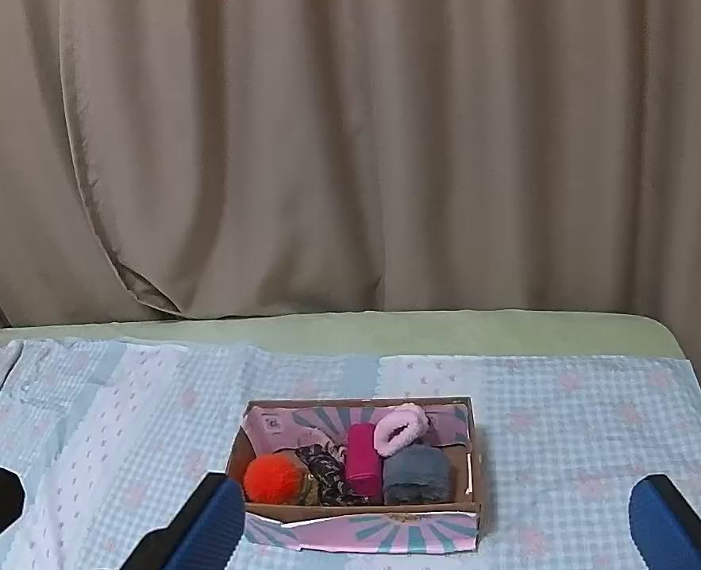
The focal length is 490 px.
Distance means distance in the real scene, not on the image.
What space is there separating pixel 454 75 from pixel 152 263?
68.1cm

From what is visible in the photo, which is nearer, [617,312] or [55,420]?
[55,420]

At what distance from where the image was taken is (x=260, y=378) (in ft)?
2.748

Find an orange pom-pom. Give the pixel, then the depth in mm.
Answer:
(274, 478), 557 mm

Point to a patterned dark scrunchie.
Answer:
(324, 473)

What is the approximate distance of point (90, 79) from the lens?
77.4cm

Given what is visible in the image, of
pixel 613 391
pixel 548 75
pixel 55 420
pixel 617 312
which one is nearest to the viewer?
pixel 613 391

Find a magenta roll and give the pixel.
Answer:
(363, 459)

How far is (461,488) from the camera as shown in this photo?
57.6cm

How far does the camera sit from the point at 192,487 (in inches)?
25.75

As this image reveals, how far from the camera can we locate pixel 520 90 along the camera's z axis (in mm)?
729

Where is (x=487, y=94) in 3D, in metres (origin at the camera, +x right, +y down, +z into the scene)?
(0.218, -0.326, 0.751)

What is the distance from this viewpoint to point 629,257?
2.789 ft

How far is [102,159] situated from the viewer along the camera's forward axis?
84.6 cm

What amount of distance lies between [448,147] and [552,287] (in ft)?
1.147

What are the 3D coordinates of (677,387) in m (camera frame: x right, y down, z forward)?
(0.517, 0.154, 0.633)

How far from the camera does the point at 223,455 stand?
2.306ft

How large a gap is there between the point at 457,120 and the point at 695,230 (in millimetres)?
472

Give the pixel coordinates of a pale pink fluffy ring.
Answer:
[399, 425]

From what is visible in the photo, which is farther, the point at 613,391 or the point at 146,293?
the point at 146,293

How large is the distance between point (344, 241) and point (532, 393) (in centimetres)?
45.7

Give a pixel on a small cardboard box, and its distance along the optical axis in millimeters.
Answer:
[386, 532], 495 millimeters
